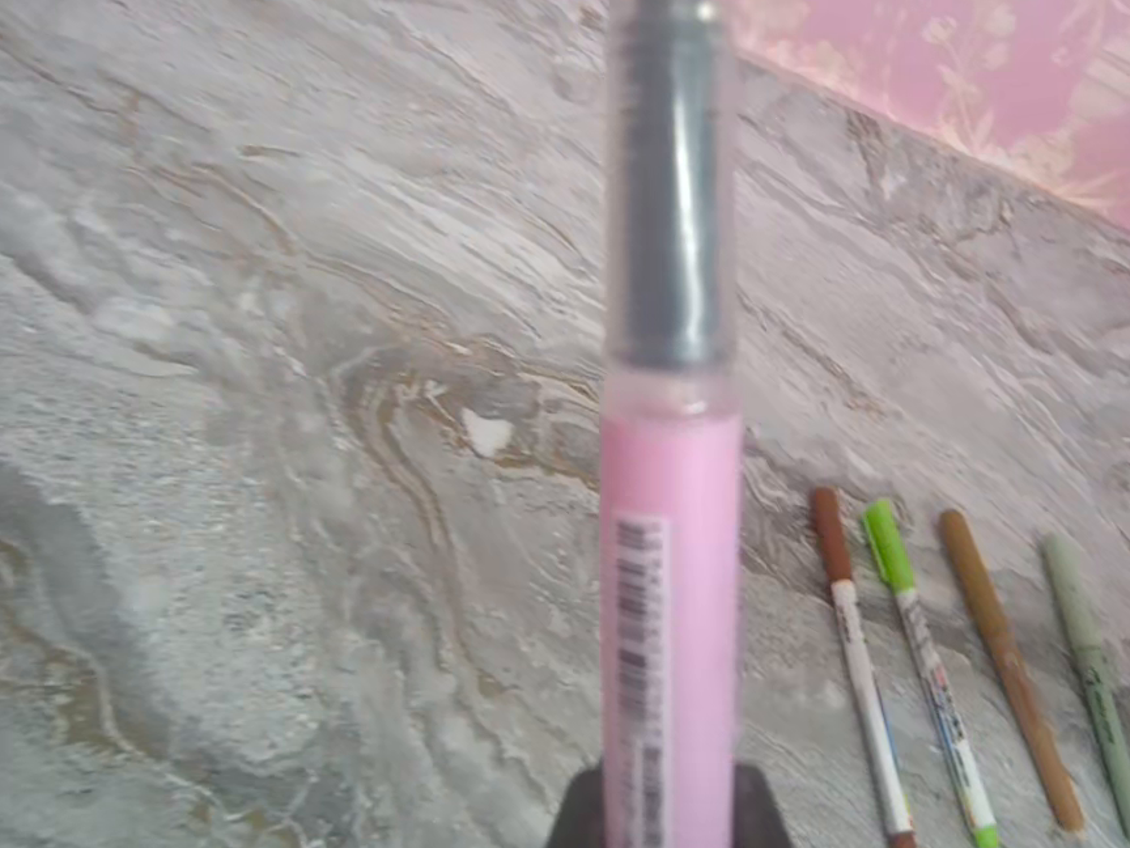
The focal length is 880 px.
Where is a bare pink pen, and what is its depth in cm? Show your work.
Pixel: (661, 533)
Endpoints: (602, 463), (739, 465)
Size in the image = √((739 - 602)² + (465 - 463)²) = 137 px
True size ≈ 1.1 cm
Distance from the camera = focal length × true size / size in the image = 880 × 1.1 / 137 = 7.1 cm
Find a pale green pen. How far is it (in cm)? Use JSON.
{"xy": [1088, 647], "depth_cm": 44.6}
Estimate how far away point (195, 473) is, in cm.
29.3
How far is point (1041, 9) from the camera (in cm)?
63.3
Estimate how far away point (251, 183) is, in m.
0.362
